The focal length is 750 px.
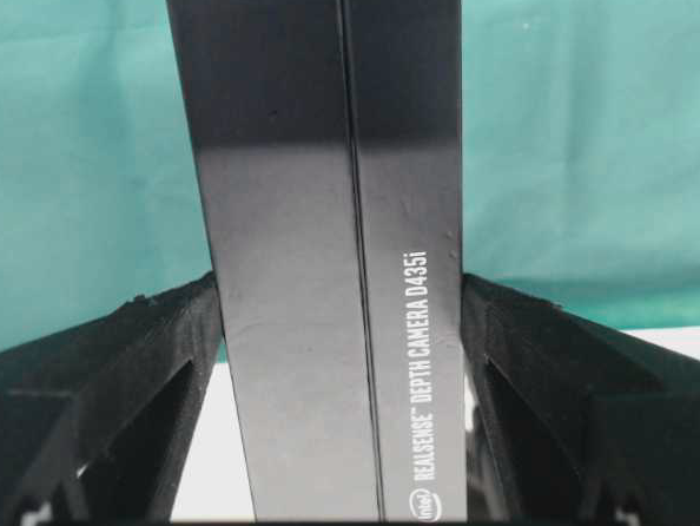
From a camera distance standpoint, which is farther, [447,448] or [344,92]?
[447,448]

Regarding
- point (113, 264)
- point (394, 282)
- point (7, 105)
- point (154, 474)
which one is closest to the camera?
point (154, 474)

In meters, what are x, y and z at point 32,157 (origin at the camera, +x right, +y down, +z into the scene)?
(-0.189, -0.063, 0.442)

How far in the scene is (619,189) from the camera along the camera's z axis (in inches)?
18.84

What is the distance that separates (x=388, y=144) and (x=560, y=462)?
0.066 m

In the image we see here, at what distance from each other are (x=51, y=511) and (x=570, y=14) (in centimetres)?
41.1

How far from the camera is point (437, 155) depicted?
5.77 inches

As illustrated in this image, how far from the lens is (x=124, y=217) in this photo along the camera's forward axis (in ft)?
1.520

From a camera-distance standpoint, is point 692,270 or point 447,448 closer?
point 447,448

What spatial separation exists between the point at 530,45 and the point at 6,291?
360 mm

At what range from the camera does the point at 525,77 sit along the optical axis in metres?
0.441

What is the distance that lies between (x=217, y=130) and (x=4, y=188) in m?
0.356

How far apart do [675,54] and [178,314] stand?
40.1 centimetres

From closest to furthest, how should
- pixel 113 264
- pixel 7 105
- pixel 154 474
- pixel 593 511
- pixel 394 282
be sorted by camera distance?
pixel 593 511 < pixel 154 474 < pixel 394 282 < pixel 7 105 < pixel 113 264

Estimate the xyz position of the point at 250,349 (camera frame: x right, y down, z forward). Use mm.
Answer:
(-22, 19, 163)

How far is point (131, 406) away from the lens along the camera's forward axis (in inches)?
4.50

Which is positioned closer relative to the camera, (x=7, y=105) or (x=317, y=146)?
(x=317, y=146)

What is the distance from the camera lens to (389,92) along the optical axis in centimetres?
14.2

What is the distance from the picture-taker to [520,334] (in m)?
0.119

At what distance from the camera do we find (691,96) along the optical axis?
455 millimetres

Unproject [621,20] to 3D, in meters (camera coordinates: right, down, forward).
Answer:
(0.155, -0.138, 0.431)

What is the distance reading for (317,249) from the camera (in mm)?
155

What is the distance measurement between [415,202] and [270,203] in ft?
0.096
